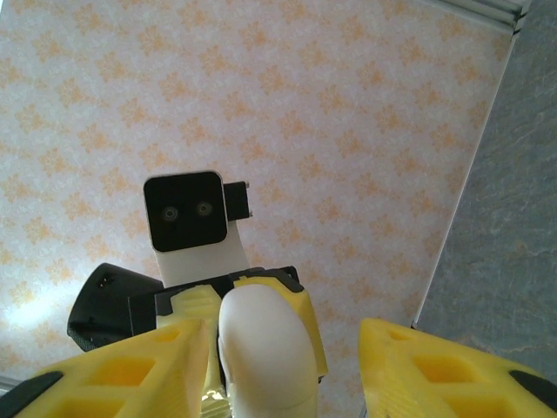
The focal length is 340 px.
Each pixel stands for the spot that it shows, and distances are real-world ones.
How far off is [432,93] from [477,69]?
10.5cm

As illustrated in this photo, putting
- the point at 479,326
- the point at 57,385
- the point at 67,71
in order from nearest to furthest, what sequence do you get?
1. the point at 57,385
2. the point at 479,326
3. the point at 67,71

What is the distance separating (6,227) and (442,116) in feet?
3.024

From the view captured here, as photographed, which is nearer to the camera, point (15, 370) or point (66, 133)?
point (66, 133)

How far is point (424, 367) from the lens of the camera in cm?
7.0

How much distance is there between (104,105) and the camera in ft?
2.182

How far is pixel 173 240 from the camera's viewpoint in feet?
0.596

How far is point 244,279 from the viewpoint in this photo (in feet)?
0.546

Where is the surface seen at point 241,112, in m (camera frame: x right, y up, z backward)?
(-0.081, 0.187, -0.680)

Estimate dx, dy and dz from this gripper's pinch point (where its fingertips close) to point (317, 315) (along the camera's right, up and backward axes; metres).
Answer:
(0.076, -0.201, -0.640)

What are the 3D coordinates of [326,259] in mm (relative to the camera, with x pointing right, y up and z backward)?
(95, -114, -721)

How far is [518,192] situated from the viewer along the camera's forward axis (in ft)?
1.619

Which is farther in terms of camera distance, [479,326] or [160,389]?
[479,326]

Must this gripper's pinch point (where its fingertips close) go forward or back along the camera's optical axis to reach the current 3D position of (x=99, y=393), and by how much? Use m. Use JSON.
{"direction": "back", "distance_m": 0.035}

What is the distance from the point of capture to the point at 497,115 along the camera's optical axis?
0.596 m

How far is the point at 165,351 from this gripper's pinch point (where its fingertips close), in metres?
0.033

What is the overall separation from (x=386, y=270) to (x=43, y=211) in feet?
2.372

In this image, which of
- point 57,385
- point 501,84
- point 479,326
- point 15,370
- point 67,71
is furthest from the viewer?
point 15,370

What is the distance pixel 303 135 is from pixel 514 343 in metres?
0.483

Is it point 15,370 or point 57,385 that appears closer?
point 57,385

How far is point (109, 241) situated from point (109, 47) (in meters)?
0.383

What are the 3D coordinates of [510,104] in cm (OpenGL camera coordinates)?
(38.4, 17.0, -56.6)

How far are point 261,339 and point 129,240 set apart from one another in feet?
2.250

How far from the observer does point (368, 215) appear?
0.715 meters

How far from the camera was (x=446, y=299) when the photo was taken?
1.916ft

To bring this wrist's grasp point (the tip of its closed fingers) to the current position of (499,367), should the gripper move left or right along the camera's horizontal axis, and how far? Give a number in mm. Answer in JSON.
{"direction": "right", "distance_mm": 41}

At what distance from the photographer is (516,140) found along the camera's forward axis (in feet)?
1.730
